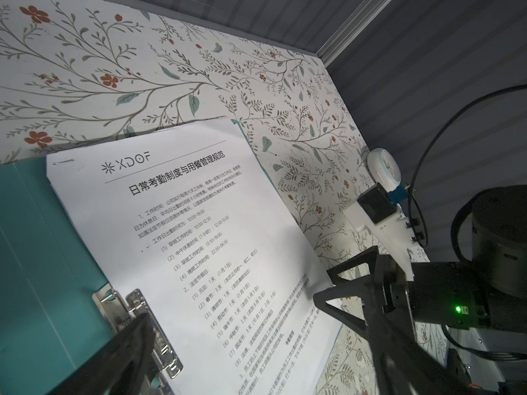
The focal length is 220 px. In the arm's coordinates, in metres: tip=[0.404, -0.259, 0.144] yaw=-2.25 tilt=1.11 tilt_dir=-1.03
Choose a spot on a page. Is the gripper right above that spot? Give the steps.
Page: at (188, 229)
Going straight down, the gripper lands at: (171, 331)
Gap right in the picture ≈ 0.000 m
Gap up in the picture ≈ 0.083 m
Picture right, in the arm's axes = (cos(yaw), sin(yaw)) = (cos(-2.25), sin(-2.25)) = (-0.628, -0.778)
Picture up, in the arm's axes = (-sin(yaw), cos(yaw)) = (0.778, -0.628)
Move = gap right * picture right + gap up * picture up = 0.000 * (-0.628, -0.778) + 0.083 * (0.778, -0.628) = (0.065, -0.052) m
Goal = tip + move = (0.404, -0.259) + (0.065, -0.052) = (0.469, -0.311) m
Distance to move = sqrt(0.065^2 + (-0.052)^2) = 0.083 m
Lined up (within 0.02 m)? 0.083 >= 0.02, so no
